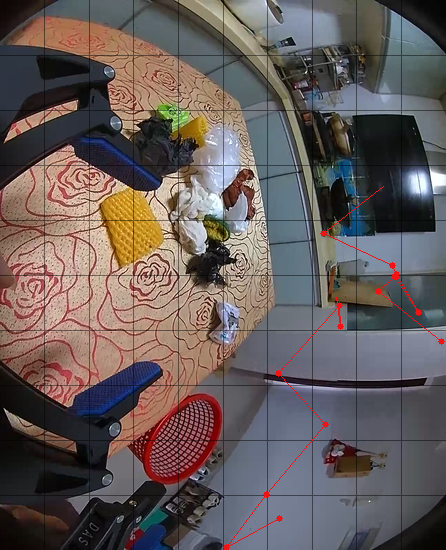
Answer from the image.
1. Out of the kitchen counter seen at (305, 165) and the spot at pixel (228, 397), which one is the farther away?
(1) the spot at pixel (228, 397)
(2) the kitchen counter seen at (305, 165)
(1) the spot at pixel (228, 397)
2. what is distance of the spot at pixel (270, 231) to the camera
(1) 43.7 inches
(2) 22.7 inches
(1) 43.7 inches
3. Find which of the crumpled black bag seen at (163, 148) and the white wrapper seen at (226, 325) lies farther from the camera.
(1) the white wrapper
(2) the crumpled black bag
(1) the white wrapper
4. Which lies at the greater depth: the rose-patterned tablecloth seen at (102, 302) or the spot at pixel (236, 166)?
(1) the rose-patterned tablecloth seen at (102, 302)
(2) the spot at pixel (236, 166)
(2) the spot at pixel (236, 166)
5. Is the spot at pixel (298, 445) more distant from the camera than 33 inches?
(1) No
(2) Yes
(2) Yes
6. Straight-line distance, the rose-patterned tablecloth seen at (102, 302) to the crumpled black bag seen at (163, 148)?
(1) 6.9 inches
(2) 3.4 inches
(1) 6.9 inches
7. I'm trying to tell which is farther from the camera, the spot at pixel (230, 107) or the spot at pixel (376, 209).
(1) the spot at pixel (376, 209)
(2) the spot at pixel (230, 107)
(1) the spot at pixel (376, 209)
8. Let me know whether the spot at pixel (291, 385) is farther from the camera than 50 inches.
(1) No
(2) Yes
(2) Yes
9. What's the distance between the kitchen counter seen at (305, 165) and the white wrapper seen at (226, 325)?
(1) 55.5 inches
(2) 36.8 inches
(2) 36.8 inches
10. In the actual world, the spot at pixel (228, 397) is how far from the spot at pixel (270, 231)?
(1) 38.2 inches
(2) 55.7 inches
(2) 55.7 inches
